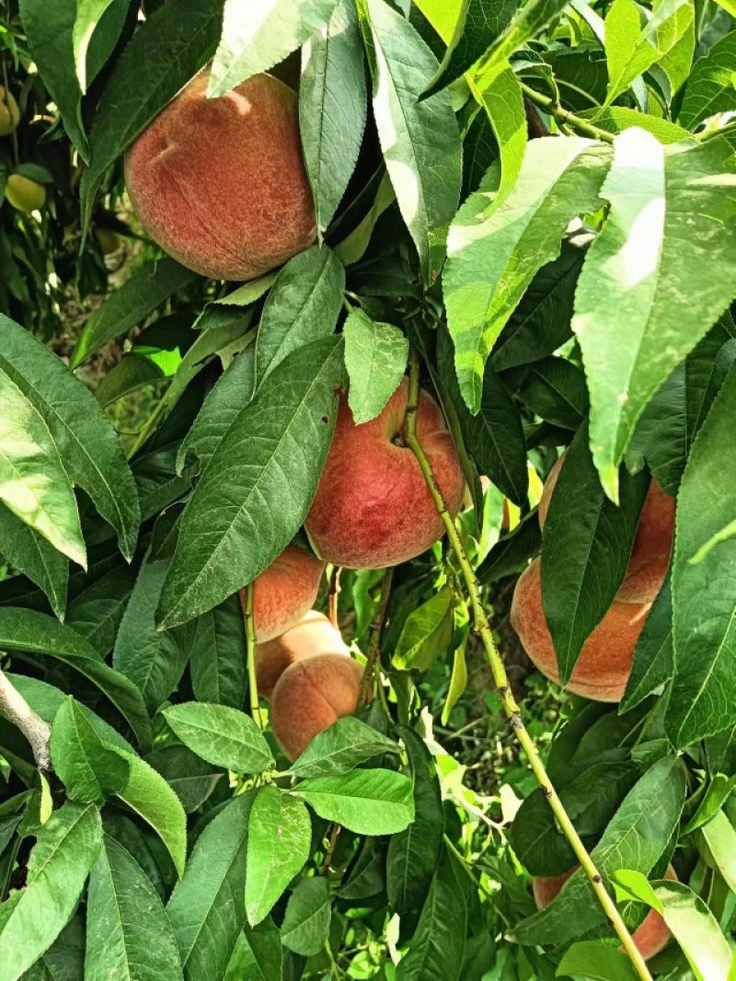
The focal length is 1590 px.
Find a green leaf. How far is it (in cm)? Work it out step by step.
Location: (256, 485)
Opposite edges: (172, 626), (337, 340)
Span in the image = √((337 - 172)² + (626 - 340)²) = 330 px
Real span ≈ 10.9 cm
Distance = focal length · real span / span in the image = 1590 · 10.9 / 330 = 52.5 cm
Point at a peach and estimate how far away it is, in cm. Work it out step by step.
Location: (224, 179)
Opposite edges: (207, 70), (236, 280)
Span in the image = √((236 - 207)² + (280 - 70)²) = 212 px
Real span ≈ 7.6 cm
Distance = focal length · real span / span in the image = 1590 · 7.6 / 212 = 57.0 cm
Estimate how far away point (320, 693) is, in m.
0.77
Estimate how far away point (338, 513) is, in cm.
60.5
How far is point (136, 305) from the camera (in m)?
0.67
